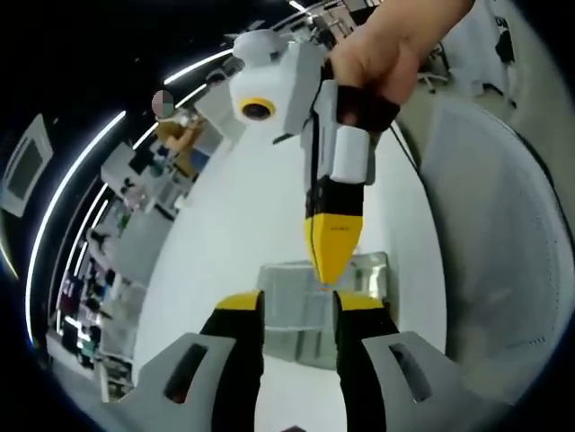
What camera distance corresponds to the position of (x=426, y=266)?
0.732 feet

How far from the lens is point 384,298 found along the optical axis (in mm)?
200

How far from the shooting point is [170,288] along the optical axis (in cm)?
59.3

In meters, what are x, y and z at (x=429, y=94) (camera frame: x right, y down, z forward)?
(1.606, -1.392, 1.566)

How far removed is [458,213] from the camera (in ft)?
0.675

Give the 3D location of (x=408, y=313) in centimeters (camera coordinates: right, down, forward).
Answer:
(15.5, 14.4, 20.2)

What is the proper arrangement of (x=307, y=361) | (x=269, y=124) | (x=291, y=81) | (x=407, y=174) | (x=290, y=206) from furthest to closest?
1. (x=290, y=206)
2. (x=407, y=174)
3. (x=307, y=361)
4. (x=269, y=124)
5. (x=291, y=81)

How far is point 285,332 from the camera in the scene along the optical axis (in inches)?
10.27

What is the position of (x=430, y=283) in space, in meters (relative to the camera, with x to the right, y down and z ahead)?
(0.190, 0.105, 0.205)

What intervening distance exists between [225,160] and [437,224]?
105.7 cm

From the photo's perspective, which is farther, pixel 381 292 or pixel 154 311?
pixel 154 311

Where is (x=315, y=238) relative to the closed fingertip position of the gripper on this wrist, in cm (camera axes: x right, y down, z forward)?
(1.6, -3.1, 0.0)

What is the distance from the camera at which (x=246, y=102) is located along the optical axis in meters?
0.125

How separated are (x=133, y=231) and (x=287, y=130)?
1313 mm

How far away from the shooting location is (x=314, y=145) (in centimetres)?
15.2

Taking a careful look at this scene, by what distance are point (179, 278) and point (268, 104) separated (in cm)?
71.1

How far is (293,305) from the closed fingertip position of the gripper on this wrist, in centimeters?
19.7

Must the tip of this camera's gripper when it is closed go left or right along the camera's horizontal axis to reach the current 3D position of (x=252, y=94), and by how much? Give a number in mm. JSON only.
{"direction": "left", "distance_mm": 29}

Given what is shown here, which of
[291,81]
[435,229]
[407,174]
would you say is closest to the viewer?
[291,81]

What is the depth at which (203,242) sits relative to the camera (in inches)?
24.50

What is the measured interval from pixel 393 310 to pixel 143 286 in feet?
4.299

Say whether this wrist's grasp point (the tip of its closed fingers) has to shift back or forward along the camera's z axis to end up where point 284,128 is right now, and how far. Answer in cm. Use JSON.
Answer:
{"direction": "forward", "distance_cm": 3.5}

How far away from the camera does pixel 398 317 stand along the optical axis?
20.7 centimetres

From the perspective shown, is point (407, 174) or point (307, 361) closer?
point (307, 361)

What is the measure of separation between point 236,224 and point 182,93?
485.7 centimetres

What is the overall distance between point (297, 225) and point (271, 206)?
12.2 cm

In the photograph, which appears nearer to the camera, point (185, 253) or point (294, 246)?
point (294, 246)
